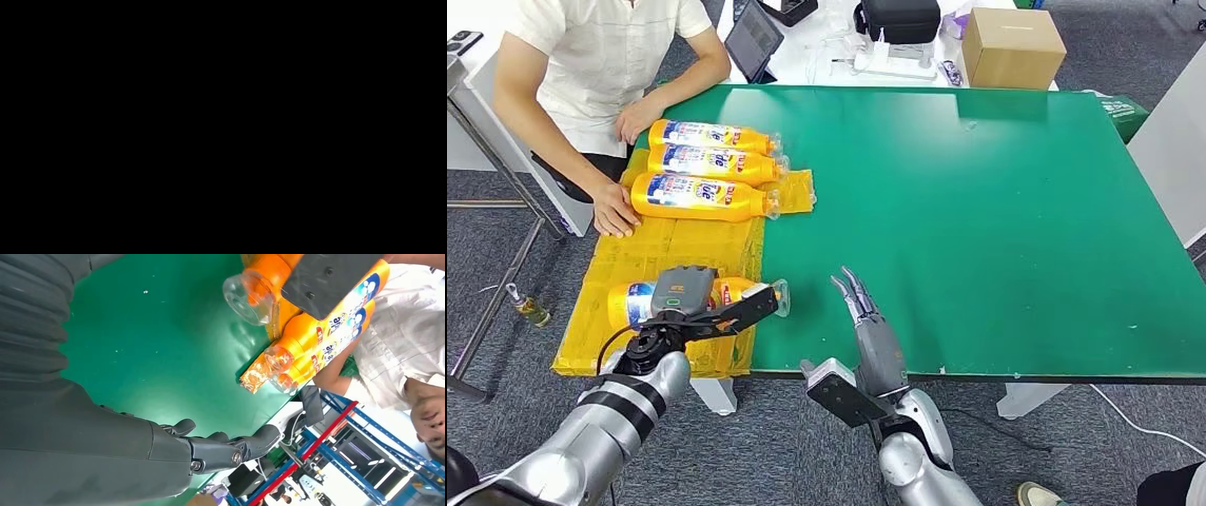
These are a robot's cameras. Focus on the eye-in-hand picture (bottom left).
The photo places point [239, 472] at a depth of 100.4 cm.
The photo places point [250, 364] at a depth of 52.3 cm.
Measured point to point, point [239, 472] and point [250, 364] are 65.2 cm apart.
